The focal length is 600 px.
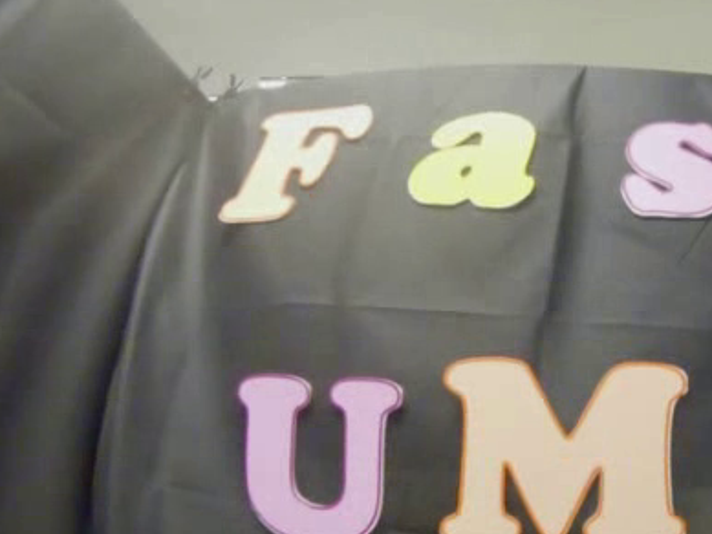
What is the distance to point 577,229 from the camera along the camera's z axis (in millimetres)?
953

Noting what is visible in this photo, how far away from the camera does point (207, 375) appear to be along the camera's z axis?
112.1 cm

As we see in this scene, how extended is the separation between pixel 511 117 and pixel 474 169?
0.15 m

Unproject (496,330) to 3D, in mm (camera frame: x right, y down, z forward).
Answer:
(221, 114, 920)

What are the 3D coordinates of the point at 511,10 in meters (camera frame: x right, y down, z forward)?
(0.528, -1.355, 2.472)

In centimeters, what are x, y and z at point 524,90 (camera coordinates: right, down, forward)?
(30.2, -42.3, 116.8)

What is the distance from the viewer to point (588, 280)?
2.956ft

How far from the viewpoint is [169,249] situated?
133.2cm

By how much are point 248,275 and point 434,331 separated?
0.43 meters

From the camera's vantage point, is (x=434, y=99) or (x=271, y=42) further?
(x=271, y=42)

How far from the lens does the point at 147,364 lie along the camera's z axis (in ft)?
3.94

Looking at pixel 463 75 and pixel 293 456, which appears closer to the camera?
pixel 293 456

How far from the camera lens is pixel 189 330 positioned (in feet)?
3.92

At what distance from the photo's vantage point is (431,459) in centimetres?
87.0

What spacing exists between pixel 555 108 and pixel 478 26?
1.76 m

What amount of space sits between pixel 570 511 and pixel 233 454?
0.60m

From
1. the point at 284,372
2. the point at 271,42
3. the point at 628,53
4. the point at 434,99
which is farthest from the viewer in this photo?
the point at 271,42

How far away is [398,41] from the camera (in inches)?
109.65

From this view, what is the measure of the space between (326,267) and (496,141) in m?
0.41

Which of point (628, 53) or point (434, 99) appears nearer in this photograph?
point (434, 99)

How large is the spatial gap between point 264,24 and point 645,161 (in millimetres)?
2410

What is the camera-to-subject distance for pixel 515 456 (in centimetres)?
80.8

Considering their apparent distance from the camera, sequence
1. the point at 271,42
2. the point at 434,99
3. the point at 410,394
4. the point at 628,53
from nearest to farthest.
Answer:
the point at 410,394 → the point at 434,99 → the point at 628,53 → the point at 271,42
